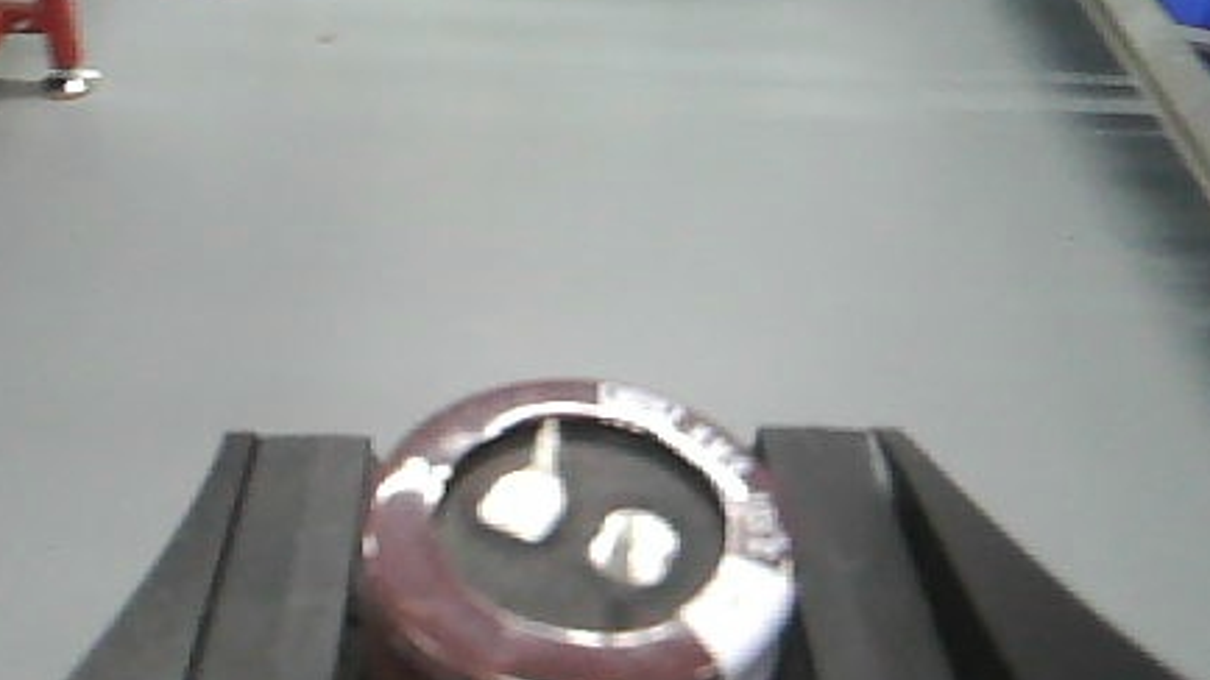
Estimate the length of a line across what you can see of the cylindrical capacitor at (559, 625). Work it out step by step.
True size ≈ 2.8 cm
Endpoints: (366, 625), (782, 625)
Size in the image = 782 − 366 = 416 px
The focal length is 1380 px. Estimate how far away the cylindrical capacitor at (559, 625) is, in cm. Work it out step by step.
Depth = focal length × true size / size in the image = 1380 × 2.8 / 416 = 9.3 cm
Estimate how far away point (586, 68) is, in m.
2.27
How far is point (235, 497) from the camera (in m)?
0.11
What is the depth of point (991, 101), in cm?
223.7
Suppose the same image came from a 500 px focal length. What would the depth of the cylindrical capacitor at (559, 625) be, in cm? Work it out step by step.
Depth = focal length × true size / size in the image = 500 × 2.8 / 416 = 3.4 cm
